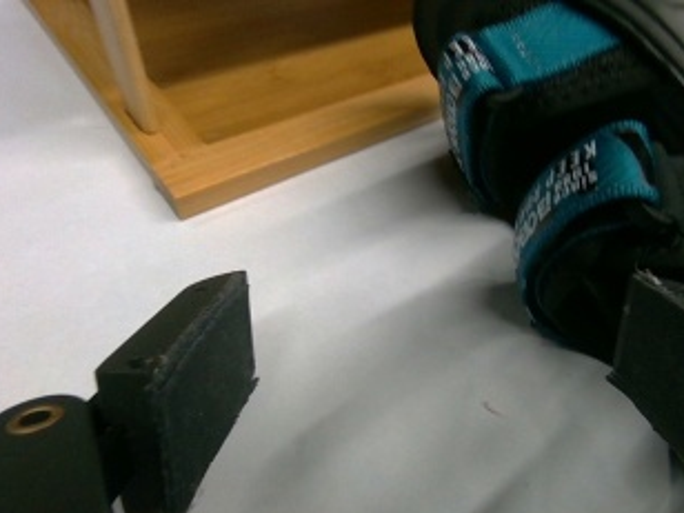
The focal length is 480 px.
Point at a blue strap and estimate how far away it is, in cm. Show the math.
Location: (594, 178)
Edges: (516, 251), (647, 148)
Apparent size = sqrt((647 - 516)^2 + (251 - 148)^2) = 167 px
Real size: about 3.5 cm
Depth = focal length * real size / apparent size = 480 * 3.5 / 167 = 10.1 cm
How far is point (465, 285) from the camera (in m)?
0.152
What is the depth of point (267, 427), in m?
0.116
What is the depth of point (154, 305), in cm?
13.4
